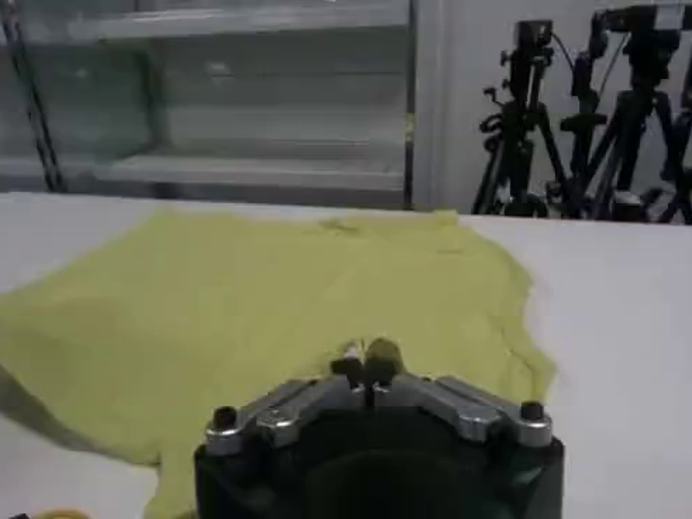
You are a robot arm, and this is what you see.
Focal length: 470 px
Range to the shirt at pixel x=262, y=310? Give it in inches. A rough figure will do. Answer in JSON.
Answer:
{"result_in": 17}
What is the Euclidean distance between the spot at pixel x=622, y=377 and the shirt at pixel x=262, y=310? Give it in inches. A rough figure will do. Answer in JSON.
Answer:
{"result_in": 12}
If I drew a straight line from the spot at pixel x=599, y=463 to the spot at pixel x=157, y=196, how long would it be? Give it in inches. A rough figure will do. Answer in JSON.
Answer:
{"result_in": 65}
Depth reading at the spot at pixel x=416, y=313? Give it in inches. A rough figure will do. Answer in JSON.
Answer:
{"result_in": 16}
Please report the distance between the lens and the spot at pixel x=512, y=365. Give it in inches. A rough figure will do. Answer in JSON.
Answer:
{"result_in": 13}
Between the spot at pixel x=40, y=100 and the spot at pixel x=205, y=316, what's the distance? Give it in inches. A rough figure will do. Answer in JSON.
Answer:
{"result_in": 43}
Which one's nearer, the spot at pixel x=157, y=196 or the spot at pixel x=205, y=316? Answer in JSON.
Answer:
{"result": "spot at pixel x=205, y=316"}
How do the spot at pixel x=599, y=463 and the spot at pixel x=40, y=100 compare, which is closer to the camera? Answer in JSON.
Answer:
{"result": "spot at pixel x=599, y=463"}
